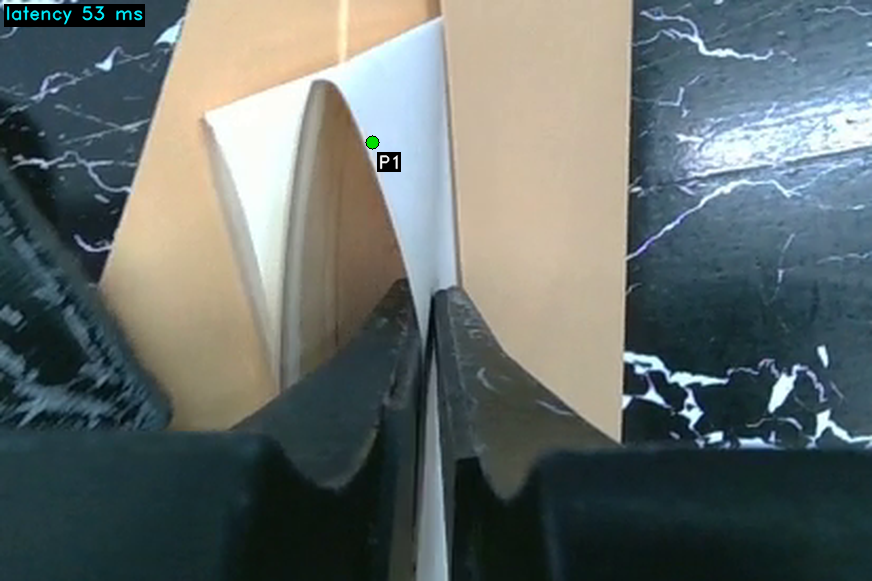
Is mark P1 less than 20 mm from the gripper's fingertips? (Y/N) N
